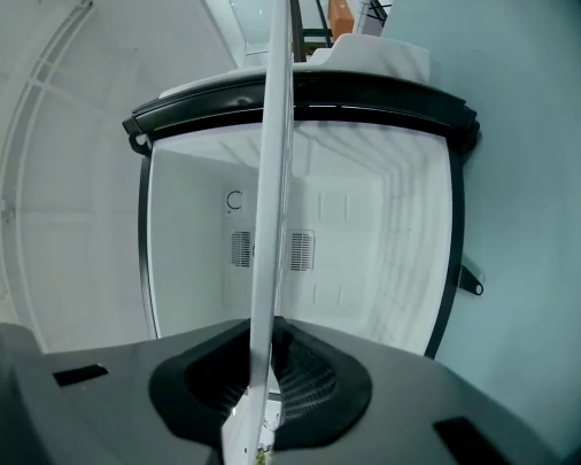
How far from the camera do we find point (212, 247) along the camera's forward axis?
354 millimetres

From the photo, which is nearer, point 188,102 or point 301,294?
point 188,102

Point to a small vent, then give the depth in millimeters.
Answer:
(296,250), 386 millimeters

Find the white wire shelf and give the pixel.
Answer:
[272, 157]

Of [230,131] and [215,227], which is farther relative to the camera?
[215,227]

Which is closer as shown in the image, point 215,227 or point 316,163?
point 316,163

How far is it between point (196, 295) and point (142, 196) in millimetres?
211

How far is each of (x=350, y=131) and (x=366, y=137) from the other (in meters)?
0.03

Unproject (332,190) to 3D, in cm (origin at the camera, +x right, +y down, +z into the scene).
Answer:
(9.3, -9.3, 37.5)

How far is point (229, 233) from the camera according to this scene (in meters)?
0.39

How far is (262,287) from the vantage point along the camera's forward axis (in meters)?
0.08

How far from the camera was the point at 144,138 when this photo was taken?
182 millimetres

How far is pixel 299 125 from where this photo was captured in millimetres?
182

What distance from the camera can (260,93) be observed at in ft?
0.49

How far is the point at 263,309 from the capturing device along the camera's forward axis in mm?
81

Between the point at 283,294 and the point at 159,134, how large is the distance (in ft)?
1.28

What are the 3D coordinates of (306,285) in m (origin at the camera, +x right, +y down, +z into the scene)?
(0.037, 0.121, 0.389)

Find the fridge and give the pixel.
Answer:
(404, 238)

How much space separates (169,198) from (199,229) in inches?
3.66

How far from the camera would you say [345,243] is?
0.38 m
